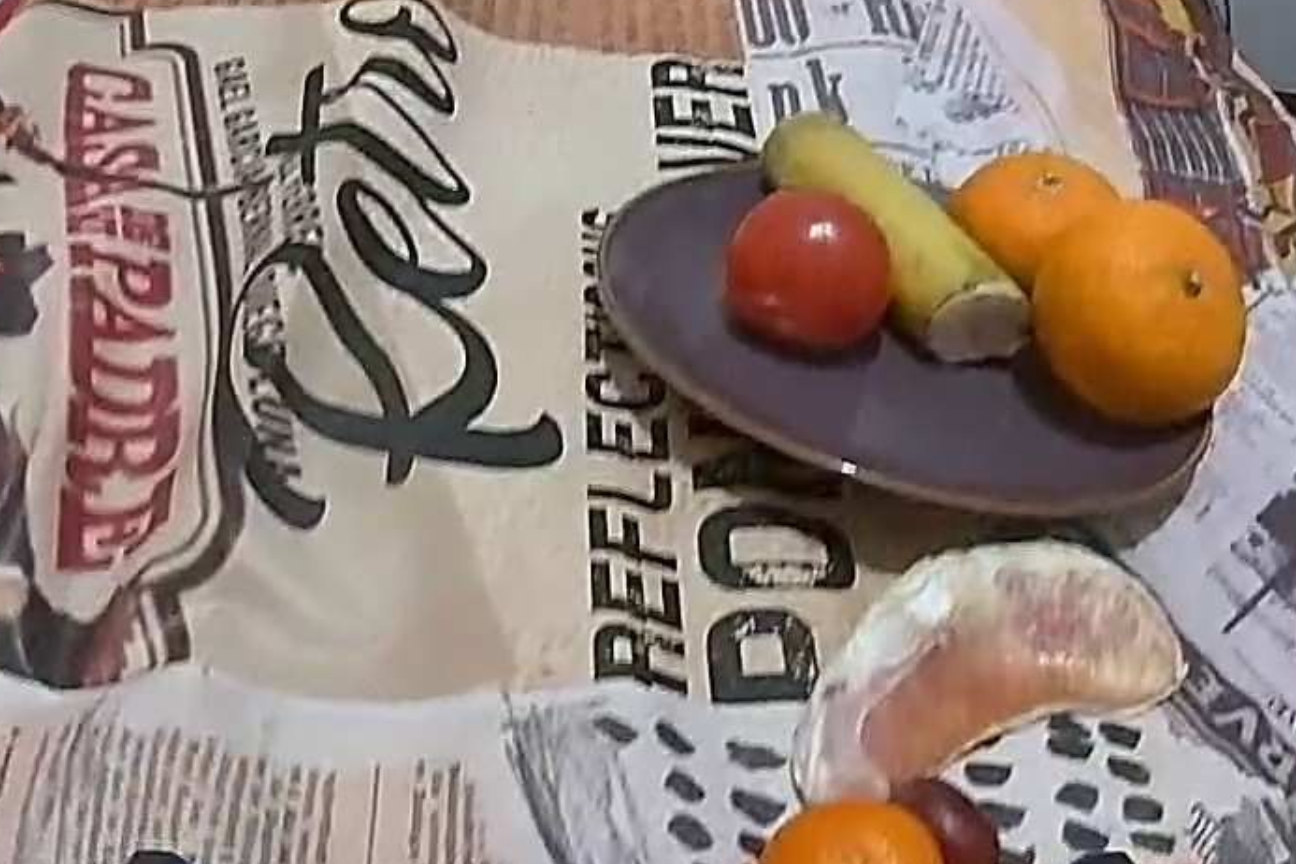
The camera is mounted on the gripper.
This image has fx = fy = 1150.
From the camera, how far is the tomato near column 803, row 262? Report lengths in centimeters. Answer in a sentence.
The camera is separated from the tomato near column 803, row 262 by 31.4 centimeters.
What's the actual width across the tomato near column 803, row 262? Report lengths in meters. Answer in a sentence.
The estimated width of the tomato near column 803, row 262 is 0.047 meters.
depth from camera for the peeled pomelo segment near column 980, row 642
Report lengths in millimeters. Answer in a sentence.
The distance between the lens and the peeled pomelo segment near column 980, row 642 is 256 millimeters.
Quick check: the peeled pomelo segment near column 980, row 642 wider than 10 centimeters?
No
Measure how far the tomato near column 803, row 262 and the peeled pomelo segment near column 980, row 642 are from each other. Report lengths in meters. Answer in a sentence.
The tomato near column 803, row 262 and the peeled pomelo segment near column 980, row 642 sit about 0.121 meters from each other.
